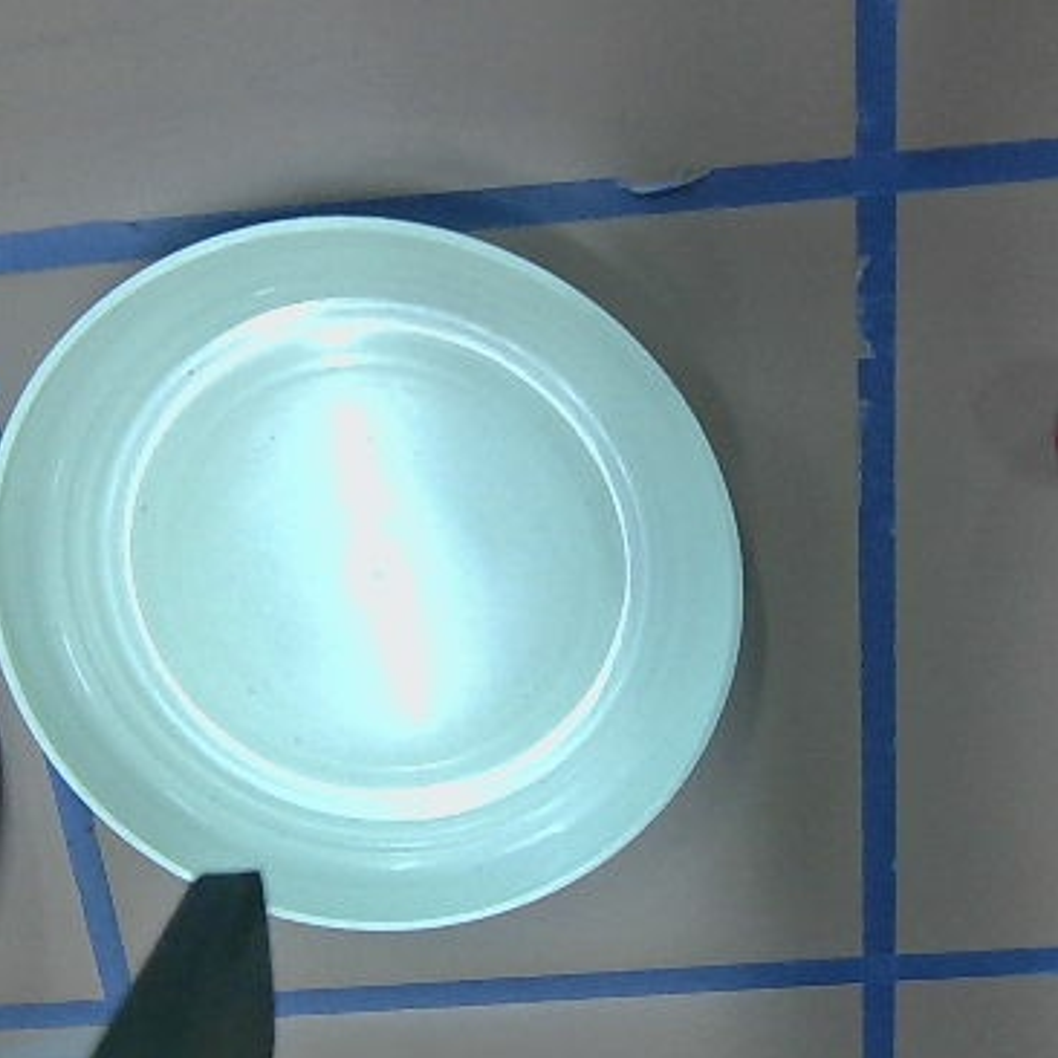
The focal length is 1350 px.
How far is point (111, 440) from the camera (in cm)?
34.8
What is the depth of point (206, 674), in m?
0.38
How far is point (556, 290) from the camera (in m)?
0.32
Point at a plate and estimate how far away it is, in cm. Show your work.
Position in the image: (362, 559)
Opposite edges: (10, 428), (717, 714)
Span in pixels = √((717 - 10)² + (714 - 428)²) = 763 px
True span ≈ 19.5 cm
Distance = focal length × true span / span in pixels = 1350 × 19.5 / 763 = 34.5 cm
